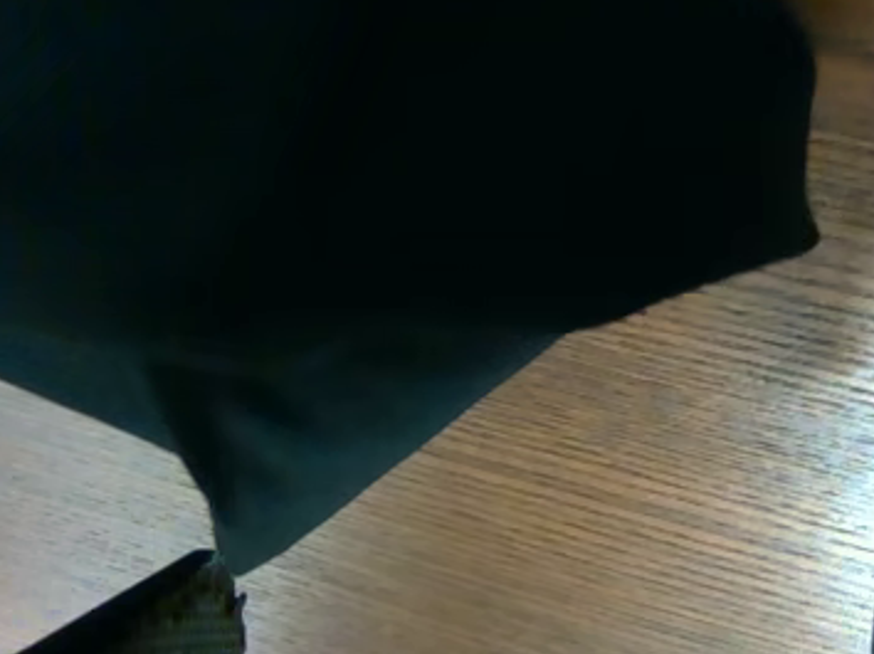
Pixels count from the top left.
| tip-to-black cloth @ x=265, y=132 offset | 42 millimetres left / 46 millimetres up / 42 millimetres forward |
